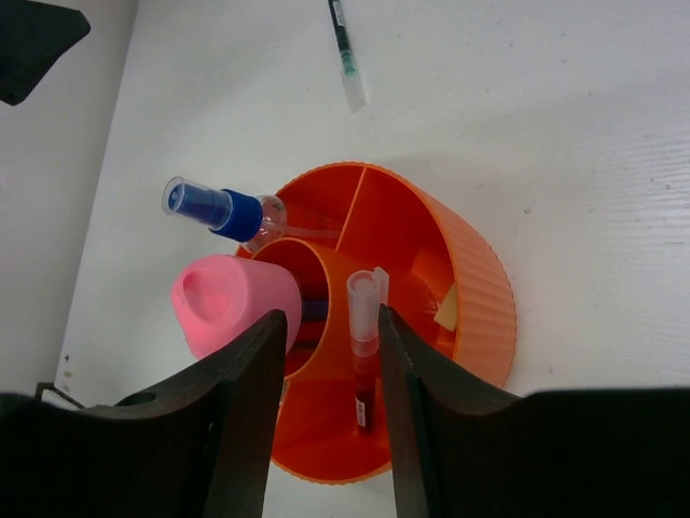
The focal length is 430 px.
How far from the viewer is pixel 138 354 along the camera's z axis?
48.6 centimetres

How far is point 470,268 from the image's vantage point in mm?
169

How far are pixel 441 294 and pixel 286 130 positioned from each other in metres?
0.236

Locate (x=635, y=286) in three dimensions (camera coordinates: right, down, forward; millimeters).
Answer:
(138, 12, 202)

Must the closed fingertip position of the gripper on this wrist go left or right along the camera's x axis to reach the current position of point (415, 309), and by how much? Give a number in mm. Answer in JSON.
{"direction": "right", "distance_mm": 39}

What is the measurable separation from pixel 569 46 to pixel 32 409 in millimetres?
293

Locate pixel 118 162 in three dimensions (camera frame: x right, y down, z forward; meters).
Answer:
(-0.340, -0.148, 0.628)

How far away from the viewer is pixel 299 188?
0.230 m

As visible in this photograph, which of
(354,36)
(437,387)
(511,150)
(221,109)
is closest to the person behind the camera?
(437,387)

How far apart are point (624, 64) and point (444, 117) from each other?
4.08 inches

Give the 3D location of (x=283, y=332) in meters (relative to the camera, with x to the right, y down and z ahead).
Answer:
(-0.020, 0.022, 0.134)

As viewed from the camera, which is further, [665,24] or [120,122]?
[120,122]

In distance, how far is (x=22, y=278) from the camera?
629 millimetres

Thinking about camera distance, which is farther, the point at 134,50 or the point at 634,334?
the point at 134,50

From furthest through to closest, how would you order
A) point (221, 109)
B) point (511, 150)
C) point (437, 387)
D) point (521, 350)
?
1. point (221, 109)
2. point (511, 150)
3. point (521, 350)
4. point (437, 387)

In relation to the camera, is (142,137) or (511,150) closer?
(511,150)

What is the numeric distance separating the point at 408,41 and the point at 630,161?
185 millimetres

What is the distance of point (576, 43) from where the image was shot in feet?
0.793

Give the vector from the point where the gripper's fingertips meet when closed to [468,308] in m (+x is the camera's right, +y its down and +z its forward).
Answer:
(0.050, -0.002, 0.008)

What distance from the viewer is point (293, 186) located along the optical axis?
229 mm

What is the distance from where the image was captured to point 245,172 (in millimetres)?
420

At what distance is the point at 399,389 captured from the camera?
88 millimetres

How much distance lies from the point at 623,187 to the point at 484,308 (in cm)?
10.9

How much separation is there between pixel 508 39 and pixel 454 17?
0.163 feet

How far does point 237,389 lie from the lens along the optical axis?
0.272 ft

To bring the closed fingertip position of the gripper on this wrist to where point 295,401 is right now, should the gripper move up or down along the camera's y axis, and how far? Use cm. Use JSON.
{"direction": "down", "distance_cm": 4.8}

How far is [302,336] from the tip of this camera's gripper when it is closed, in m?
0.024
